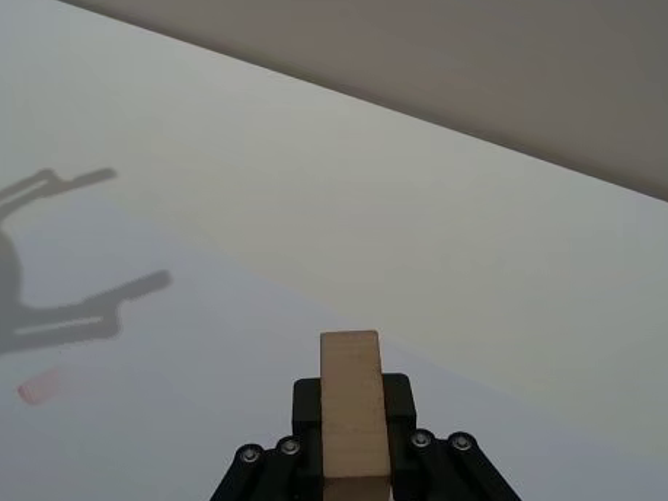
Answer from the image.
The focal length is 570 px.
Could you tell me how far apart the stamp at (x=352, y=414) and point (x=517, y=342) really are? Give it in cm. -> 12.7 cm
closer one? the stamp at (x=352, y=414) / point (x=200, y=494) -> The stamp at (x=352, y=414)
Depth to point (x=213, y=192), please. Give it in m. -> 0.307 m
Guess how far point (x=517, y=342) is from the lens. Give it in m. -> 0.253 m
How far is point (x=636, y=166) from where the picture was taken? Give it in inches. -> 13.2 in
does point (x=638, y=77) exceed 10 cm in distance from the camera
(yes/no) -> Yes
